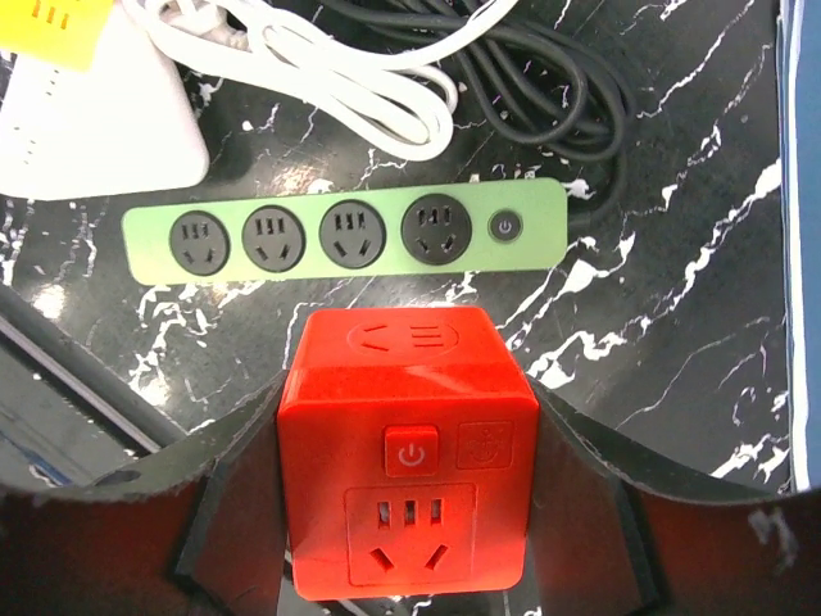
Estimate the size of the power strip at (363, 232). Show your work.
Physical span ≈ 24.7 cm
Endpoints: (125, 244), (566, 222)
Span in pixels = √((566 − 125)² + (244 − 222)²) = 442 px
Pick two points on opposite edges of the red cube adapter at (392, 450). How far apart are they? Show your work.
Physical span ≈ 5.5 cm
Endpoints: (282, 457), (535, 443)
Span in pixels = √((535 − 282)² + (457 − 443)²) = 253 px
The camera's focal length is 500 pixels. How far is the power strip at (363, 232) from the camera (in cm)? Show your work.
Depth = focal length × physical span ÷ span in pixels = 500 × 24.7 ÷ 442 = 27.9 cm
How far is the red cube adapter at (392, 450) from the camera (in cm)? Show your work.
Depth = focal length × physical span ÷ span in pixels = 500 × 5.5 ÷ 253 = 10.9 cm
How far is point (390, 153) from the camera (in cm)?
26.1
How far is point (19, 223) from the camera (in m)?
0.331
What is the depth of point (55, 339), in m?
0.353
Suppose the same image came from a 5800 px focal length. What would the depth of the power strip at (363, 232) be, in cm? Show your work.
Depth = focal length × physical span ÷ span in pixels = 5800 × 24.7 ÷ 442 = 324.1 cm
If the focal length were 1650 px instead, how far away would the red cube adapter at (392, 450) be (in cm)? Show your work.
Depth = focal length × physical span ÷ span in pixels = 1650 × 5.5 ÷ 253 = 35.9 cm
